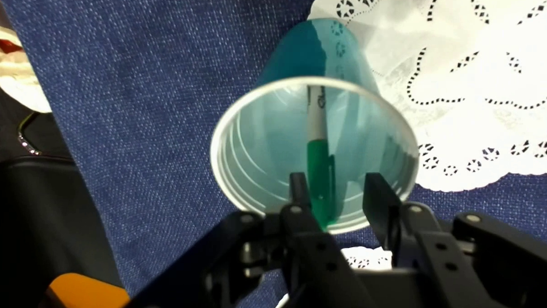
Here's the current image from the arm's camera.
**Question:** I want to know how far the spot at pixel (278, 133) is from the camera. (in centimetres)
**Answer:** Roughly 21.5 cm from the viewpoint.

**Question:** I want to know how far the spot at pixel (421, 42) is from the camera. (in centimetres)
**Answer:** Roughly 23.4 cm from the viewpoint.

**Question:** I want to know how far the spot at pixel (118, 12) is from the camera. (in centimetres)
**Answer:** Roughly 24.9 cm from the viewpoint.

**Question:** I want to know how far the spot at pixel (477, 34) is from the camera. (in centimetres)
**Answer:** Roughly 22.7 cm from the viewpoint.

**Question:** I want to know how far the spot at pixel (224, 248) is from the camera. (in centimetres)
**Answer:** Roughly 10.2 cm from the viewpoint.

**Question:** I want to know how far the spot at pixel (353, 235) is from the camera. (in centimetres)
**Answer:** Roughly 34.4 cm from the viewpoint.

